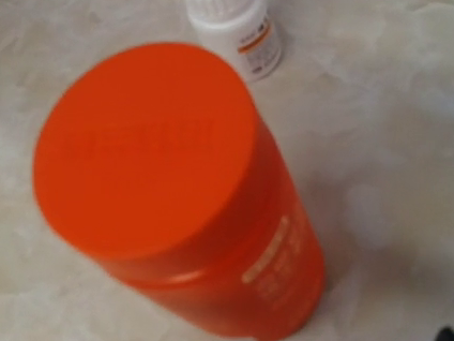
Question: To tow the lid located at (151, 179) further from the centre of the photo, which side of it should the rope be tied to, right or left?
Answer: Left

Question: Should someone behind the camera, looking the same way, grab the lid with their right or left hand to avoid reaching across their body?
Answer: Left

